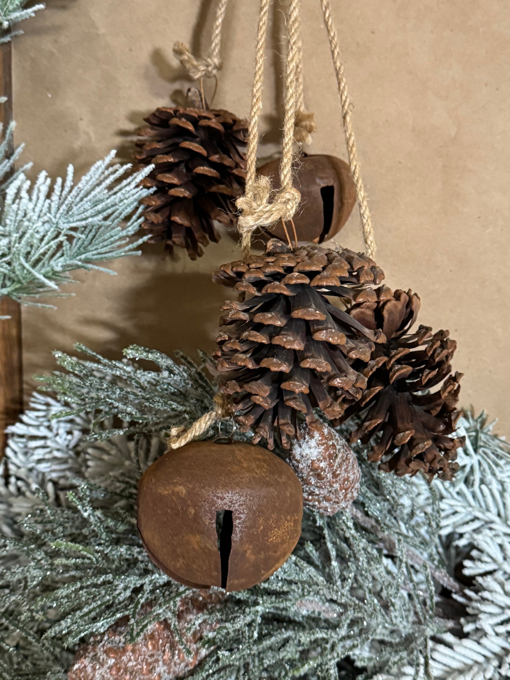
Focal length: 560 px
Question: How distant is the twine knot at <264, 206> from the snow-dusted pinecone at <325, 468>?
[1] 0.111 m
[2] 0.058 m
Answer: [1]

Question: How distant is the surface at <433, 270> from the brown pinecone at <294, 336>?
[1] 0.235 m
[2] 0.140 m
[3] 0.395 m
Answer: [2]

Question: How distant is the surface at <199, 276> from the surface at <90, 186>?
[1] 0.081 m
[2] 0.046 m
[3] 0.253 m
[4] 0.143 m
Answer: [1]

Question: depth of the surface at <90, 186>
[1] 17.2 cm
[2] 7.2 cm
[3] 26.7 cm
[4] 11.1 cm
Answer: [3]

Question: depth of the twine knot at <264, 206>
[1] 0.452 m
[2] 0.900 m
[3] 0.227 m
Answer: [3]

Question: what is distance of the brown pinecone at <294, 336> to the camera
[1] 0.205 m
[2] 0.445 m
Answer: [1]

